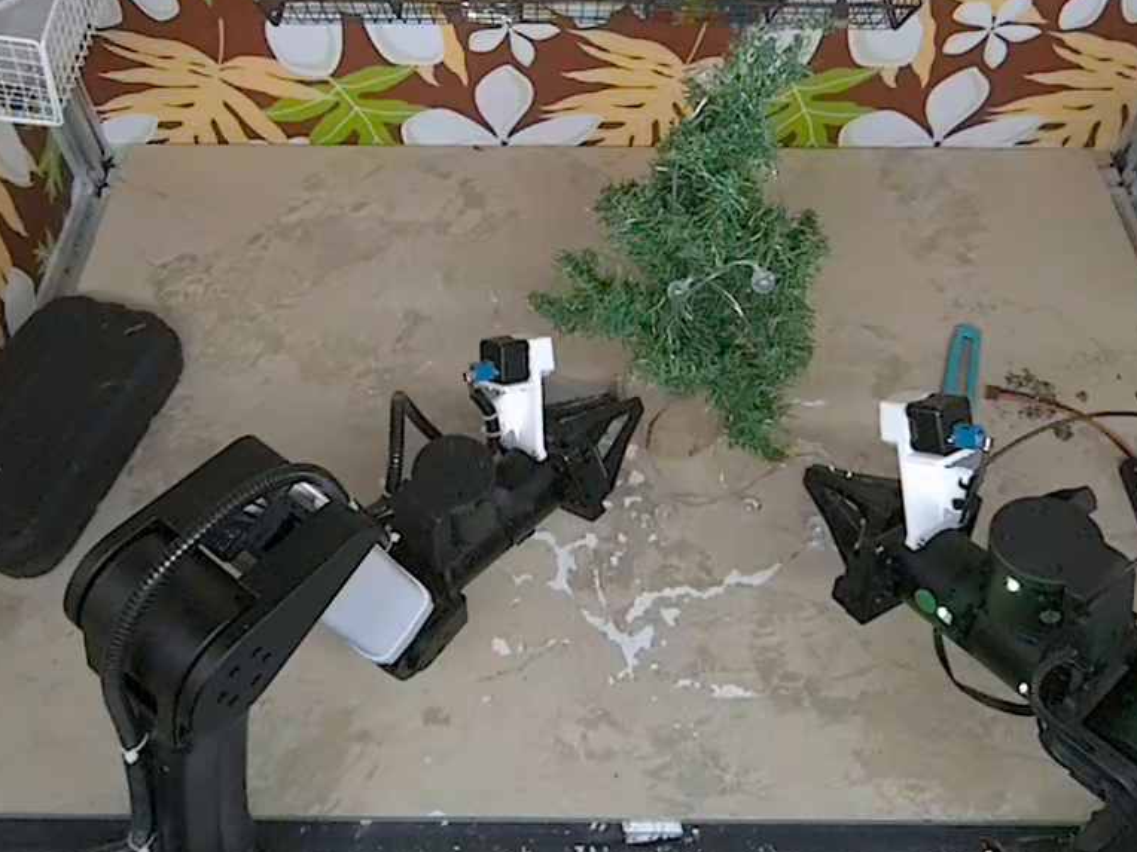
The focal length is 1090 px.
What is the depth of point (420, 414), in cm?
81.8
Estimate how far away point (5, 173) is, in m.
1.098
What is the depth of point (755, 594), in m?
0.921
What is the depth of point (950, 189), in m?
1.211
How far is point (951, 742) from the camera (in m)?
0.840
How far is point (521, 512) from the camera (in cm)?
79.9
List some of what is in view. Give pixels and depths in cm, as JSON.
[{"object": "small green christmas tree", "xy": [703, 287], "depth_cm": 78.4}, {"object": "black oval case", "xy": [24, 464], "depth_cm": 91.1}]
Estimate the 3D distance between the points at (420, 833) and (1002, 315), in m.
0.730
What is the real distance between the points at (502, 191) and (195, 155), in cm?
36.2
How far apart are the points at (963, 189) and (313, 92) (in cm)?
73.1
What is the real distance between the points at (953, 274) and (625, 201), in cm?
51.8
